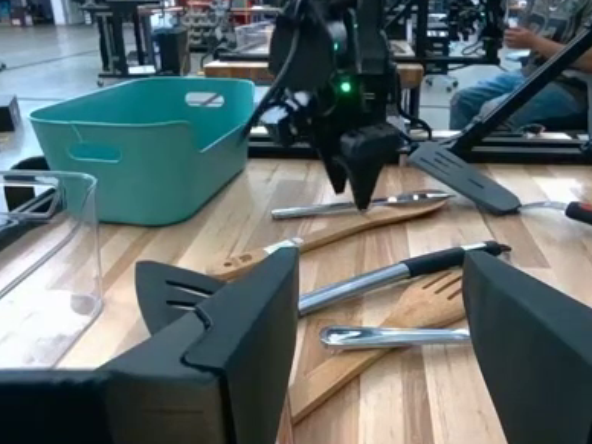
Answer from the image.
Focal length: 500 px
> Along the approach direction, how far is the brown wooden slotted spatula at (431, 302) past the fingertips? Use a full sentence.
The gripper's remaining advance to be level with the brown wooden slotted spatula at (431, 302) is 246 mm.
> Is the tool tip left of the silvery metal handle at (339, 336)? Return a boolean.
False
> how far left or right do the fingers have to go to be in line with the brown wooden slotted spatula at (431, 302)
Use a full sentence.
I need to move sideways to line up with the brown wooden slotted spatula at (431, 302), and the move is 61 mm to the right.
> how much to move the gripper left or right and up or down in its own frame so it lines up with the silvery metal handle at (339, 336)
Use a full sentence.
It's 12 mm to the left and 159 mm down in the gripper's frame.
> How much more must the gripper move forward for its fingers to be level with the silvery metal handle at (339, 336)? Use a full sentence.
The forward offset of the silvery metal handle at (339, 336) from the gripper's fingertips along the approach axis is 200 mm.
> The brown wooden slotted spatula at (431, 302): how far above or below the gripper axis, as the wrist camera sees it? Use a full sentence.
In the wrist camera image, the vertical offset of the brown wooden slotted spatula at (431, 302) from the gripper's pointing line is 160 mm down.
